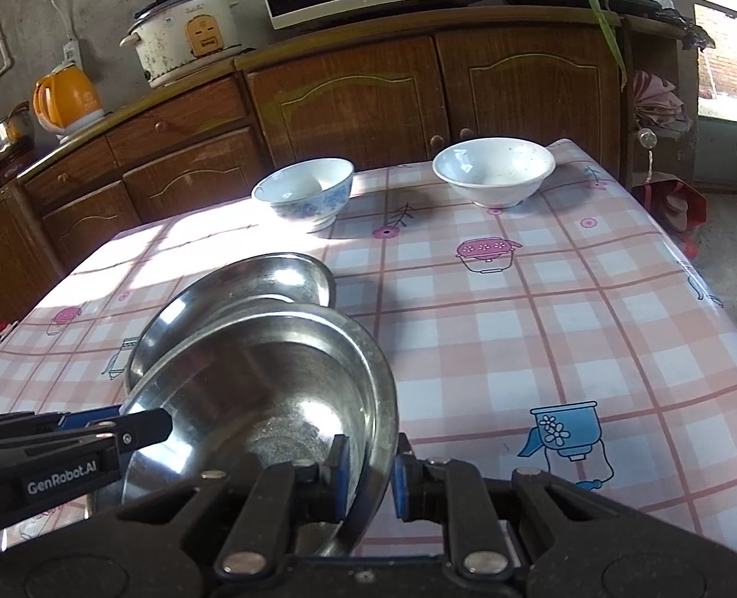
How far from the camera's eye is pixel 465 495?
0.239ft

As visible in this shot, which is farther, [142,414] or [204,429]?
[204,429]

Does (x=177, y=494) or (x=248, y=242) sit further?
(x=248, y=242)

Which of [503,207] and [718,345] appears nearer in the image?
[718,345]

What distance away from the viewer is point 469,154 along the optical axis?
52.4 cm

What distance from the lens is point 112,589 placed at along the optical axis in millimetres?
38

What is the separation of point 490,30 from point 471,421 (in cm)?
71.4

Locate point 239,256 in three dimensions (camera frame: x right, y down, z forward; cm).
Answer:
(-16.6, -5.8, 51.4)

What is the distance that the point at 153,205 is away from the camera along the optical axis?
90.9cm

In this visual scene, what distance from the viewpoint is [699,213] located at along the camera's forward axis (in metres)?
0.888

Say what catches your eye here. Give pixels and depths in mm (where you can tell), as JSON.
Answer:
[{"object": "plain white bowl", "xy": [493, 169], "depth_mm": 525}, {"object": "blue-patterned bowl", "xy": [304, 189]}]

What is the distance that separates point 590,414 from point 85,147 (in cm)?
113.0

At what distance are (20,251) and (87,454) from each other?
1241 mm

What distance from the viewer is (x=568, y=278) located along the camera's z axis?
1.141ft

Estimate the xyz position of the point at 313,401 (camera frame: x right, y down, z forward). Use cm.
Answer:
(-2.4, 4.5, 17.9)

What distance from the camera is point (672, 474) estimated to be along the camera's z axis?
0.182 m

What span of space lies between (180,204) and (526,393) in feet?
2.967

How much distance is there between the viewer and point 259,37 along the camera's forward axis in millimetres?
1058
